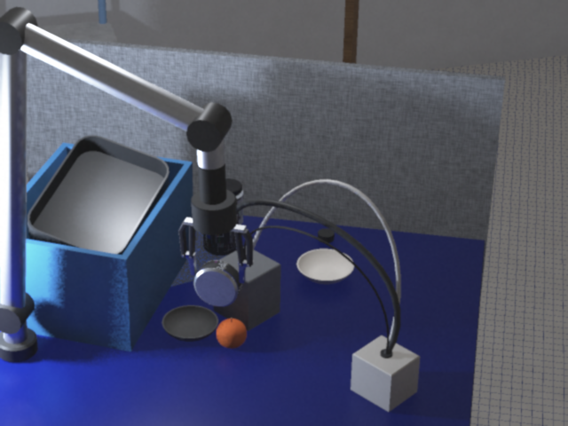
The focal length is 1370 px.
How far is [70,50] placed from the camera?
2336mm

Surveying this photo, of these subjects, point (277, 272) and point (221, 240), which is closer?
point (277, 272)

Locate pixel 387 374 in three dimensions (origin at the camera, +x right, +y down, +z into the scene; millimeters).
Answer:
(193, 300, 2552)

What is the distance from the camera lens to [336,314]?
286.1cm

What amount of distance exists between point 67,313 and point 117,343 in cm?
11.5

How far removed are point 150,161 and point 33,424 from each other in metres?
0.640

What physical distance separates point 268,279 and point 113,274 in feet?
1.077

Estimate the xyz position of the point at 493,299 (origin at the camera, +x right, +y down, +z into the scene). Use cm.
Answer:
(65.8, 27.1, 429.0)

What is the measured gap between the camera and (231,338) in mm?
2721

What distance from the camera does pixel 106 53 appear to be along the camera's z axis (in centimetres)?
340.4

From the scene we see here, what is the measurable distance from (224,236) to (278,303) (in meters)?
0.245

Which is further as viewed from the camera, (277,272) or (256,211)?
(256,211)

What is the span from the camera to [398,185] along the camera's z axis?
11.349 feet

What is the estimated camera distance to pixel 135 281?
2699 millimetres

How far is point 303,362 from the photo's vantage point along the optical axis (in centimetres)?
272.0

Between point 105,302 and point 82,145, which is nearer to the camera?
point 105,302

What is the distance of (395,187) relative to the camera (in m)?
3.464
